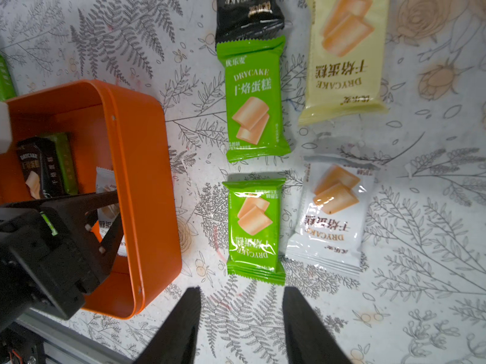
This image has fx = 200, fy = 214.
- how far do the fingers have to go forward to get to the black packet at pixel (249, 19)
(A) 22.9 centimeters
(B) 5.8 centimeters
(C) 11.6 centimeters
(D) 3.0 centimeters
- C
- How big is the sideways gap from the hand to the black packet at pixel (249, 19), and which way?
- 0.4 centimeters to the right.
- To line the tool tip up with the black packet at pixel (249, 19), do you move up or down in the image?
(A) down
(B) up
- B
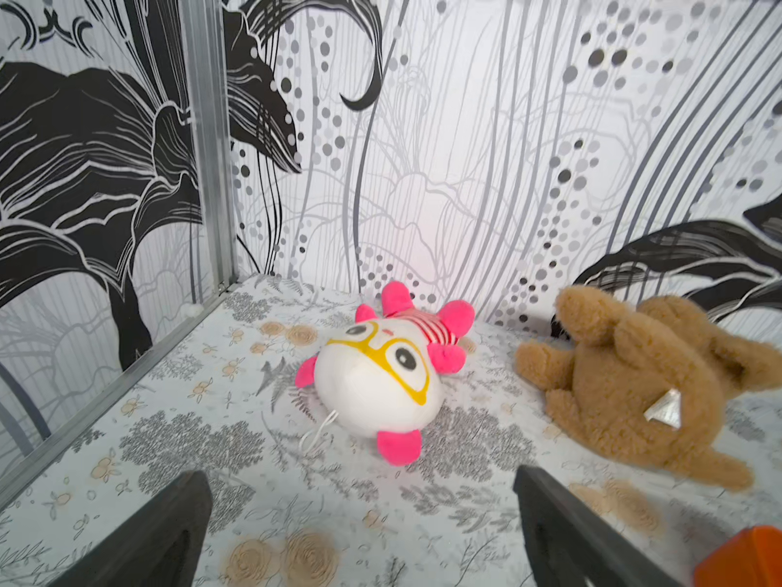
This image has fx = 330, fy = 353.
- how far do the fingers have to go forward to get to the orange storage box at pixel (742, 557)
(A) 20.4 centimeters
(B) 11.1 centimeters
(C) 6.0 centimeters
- C
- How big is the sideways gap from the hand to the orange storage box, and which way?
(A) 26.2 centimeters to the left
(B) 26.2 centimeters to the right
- B
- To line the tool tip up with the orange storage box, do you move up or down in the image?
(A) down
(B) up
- A
